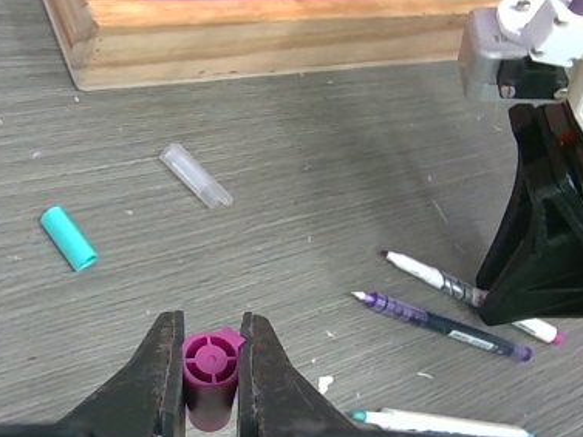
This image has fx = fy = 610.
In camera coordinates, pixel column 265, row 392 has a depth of 93 millimeters.
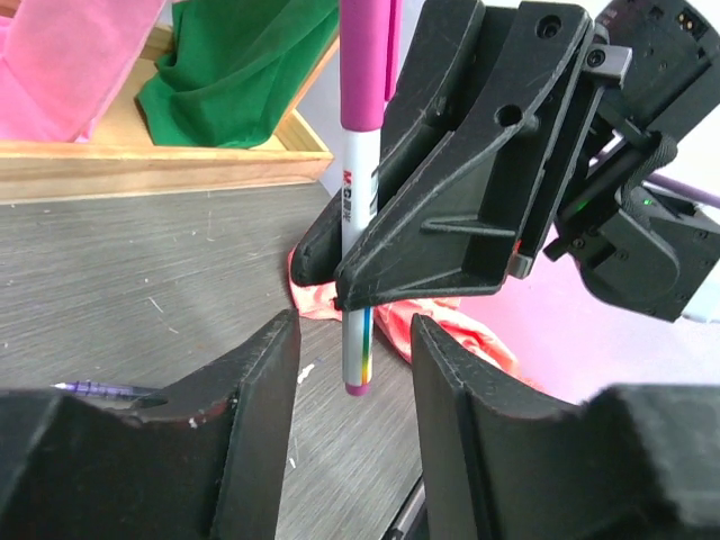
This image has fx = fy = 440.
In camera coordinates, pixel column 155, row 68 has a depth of 574 millimeters.
